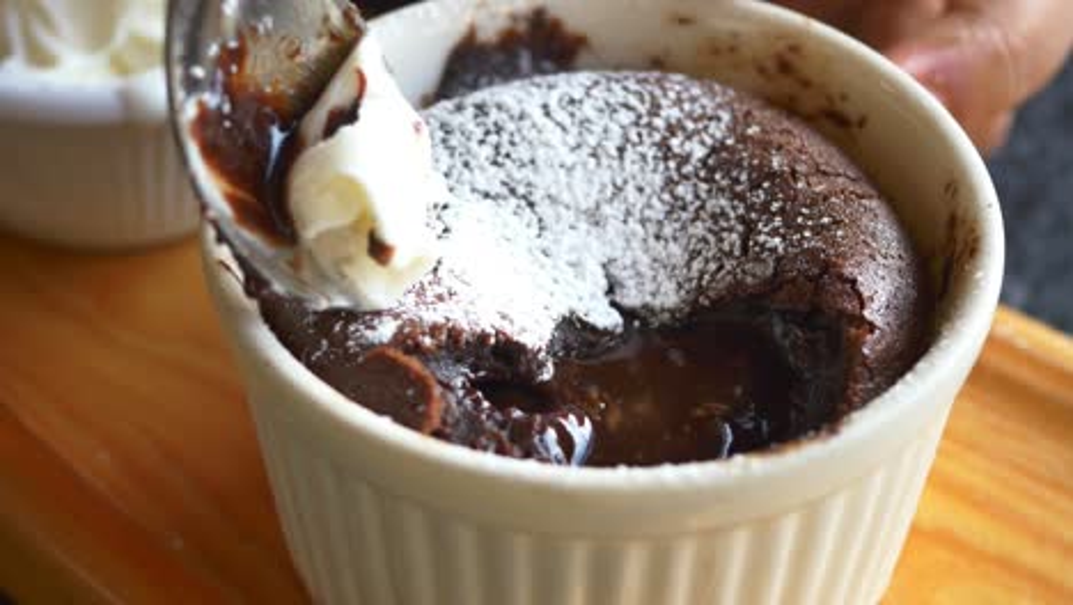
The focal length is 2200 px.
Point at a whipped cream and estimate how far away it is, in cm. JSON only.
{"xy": [365, 184], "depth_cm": 23.0}
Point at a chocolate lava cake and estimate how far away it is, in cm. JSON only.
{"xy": [629, 276], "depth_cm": 25.8}
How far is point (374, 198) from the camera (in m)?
0.231
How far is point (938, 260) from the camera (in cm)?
25.6
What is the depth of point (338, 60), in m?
0.246
